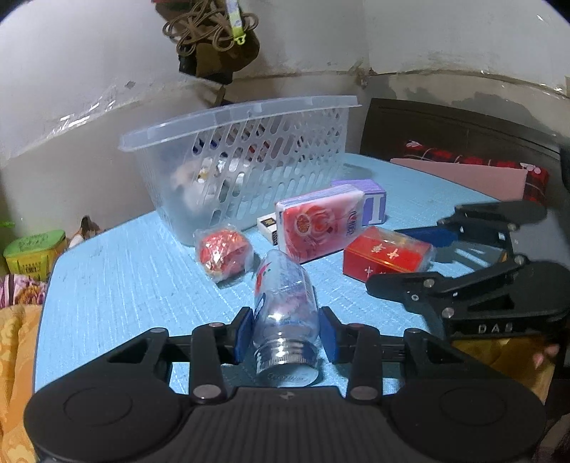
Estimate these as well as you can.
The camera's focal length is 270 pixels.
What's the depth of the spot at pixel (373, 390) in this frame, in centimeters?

6.0 centimeters

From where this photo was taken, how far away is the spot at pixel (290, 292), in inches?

5.4 inches

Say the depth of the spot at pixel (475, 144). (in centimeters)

76.5 centimeters

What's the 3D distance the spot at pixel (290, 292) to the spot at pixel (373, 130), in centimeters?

137.2 centimeters

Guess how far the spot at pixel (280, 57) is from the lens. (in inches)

36.5 inches

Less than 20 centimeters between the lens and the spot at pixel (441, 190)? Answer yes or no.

No

